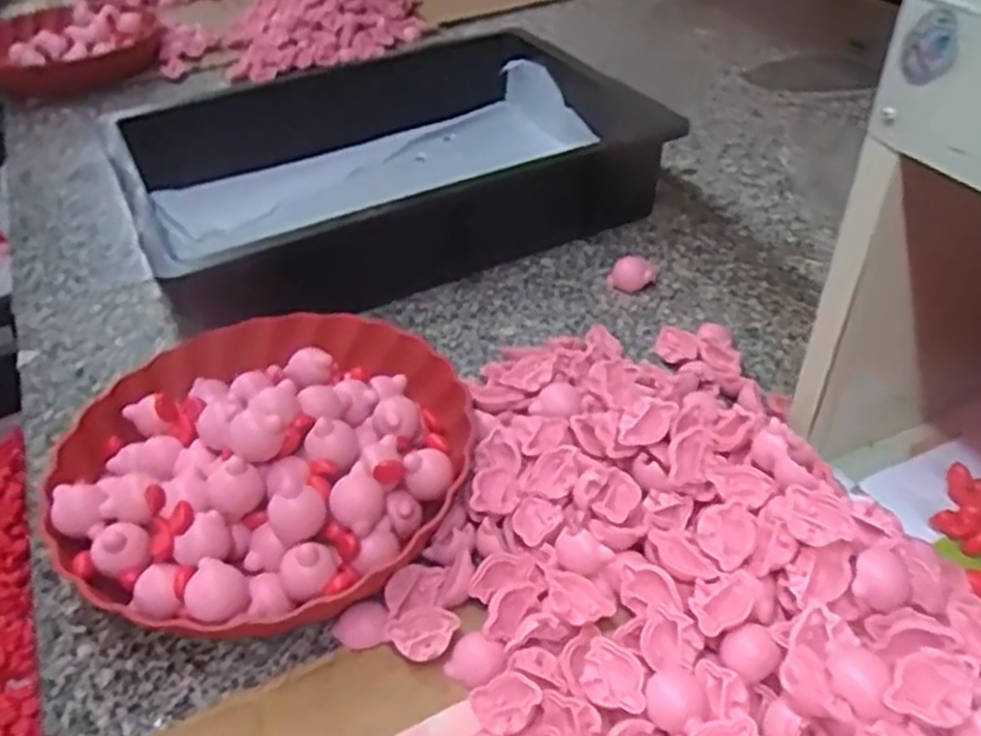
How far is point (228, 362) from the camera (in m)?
0.45
